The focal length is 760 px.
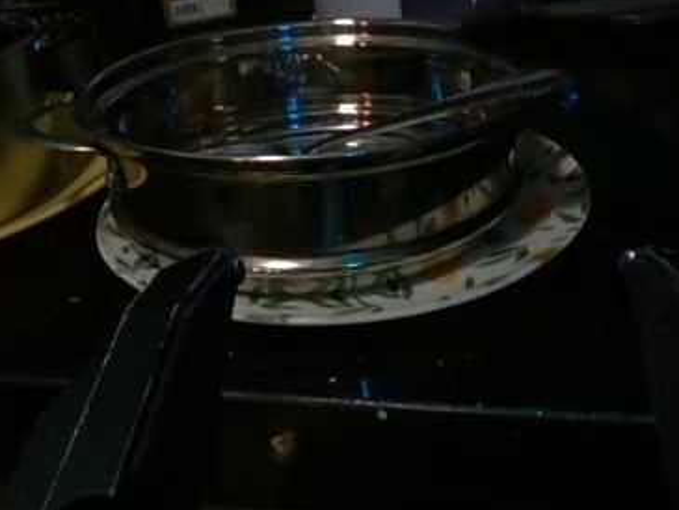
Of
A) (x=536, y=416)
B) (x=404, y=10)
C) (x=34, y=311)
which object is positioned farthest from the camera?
(x=404, y=10)

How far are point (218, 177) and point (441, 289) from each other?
8.0cm

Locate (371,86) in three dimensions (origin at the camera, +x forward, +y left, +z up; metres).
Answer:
(0.323, -0.014, 0.073)

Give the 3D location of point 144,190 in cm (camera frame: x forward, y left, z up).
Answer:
(26.1, 6.6, 2.2)

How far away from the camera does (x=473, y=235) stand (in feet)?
0.858

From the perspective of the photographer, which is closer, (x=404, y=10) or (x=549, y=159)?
(x=549, y=159)

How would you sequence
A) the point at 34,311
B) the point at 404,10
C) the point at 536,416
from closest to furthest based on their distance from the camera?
1. the point at 536,416
2. the point at 34,311
3. the point at 404,10

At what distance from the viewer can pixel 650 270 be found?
9.8 cm

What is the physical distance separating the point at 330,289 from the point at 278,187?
0.130 feet

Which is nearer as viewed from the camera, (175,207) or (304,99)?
(175,207)

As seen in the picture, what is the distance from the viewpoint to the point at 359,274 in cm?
24.9

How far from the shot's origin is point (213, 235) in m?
0.252

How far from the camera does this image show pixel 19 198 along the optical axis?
33.5 cm

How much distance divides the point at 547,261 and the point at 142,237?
0.468 ft

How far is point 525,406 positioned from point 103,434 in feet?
0.542

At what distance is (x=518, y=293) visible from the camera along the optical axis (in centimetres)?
26.3

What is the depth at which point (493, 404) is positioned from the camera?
0.716 feet

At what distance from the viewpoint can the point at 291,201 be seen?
0.236 m

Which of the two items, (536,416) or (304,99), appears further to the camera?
(304,99)

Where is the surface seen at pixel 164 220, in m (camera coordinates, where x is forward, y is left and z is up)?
(0.261, 0.059, 0.012)

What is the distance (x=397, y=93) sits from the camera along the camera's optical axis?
0.320m

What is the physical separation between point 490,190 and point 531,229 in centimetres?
2.2

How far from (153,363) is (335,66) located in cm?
26.3
